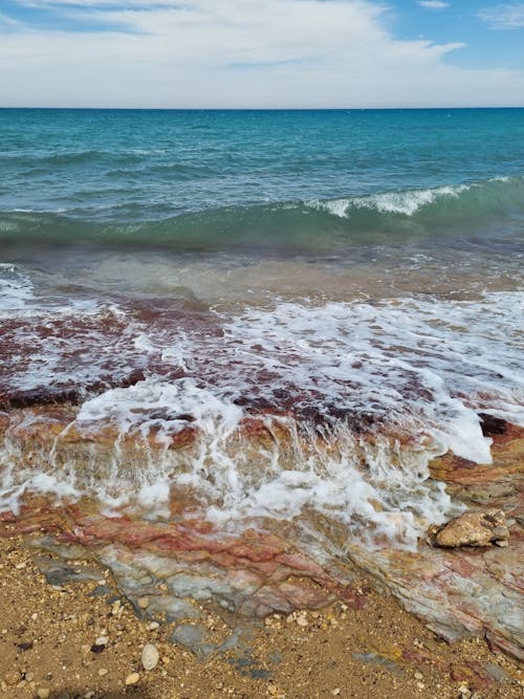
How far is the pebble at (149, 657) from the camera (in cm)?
327.6
